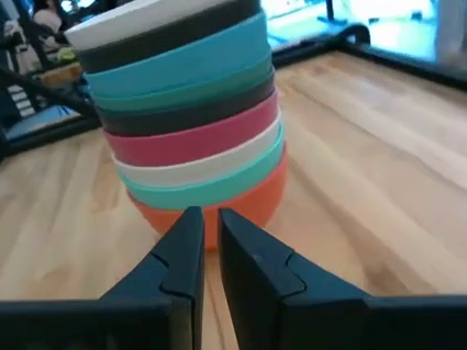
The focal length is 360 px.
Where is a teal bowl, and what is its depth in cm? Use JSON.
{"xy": [221, 87], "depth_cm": 22.7}
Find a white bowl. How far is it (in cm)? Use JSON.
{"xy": [169, 4], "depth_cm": 20.3}
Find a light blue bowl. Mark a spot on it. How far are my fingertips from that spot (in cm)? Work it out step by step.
Where the fingertips would meet: at (218, 220), depth ~ 10.9 cm
Light blue bowl: at (225, 52), depth ~ 22.0 cm
Ahead = object depth - fingertip depth = 22.0 - 10.9 = 11.1 cm
Right of the fingertips ~ 1.5 cm
Down from the fingertips ~ -8.5 cm
Total distance = sqrt(ahead**2 + right**2 + down**2) = sqrt(11.1**2 + 1.5**2 + (-8.5)**2) = 14.1 cm
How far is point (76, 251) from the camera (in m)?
0.39
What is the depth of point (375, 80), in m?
0.54
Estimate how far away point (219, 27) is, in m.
0.21
